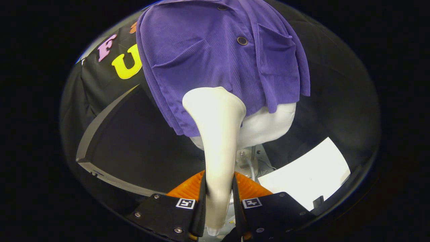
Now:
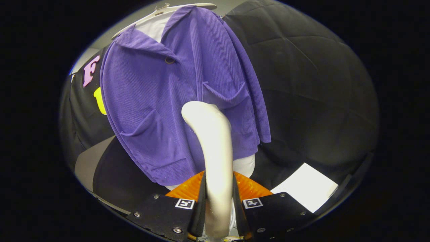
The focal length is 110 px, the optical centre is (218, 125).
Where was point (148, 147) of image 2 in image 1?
[186, 80]
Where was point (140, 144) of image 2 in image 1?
[175, 77]
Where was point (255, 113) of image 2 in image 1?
[298, 63]
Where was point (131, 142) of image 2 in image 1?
[164, 76]
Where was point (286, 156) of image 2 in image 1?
[310, 128]
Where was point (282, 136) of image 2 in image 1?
[309, 106]
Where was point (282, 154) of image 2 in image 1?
[306, 126]
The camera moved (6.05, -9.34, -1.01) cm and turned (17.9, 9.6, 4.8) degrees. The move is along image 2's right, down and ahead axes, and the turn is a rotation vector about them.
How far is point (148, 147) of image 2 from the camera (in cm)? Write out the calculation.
Same point in image 1: (186, 80)
Lens distortion: too large to triangulate
Depth by eye ≈ 21.8 cm
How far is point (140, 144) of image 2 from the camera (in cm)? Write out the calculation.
Same point in image 1: (175, 77)
Lens distortion: too large to triangulate
Depth by eye ≈ 20.9 cm
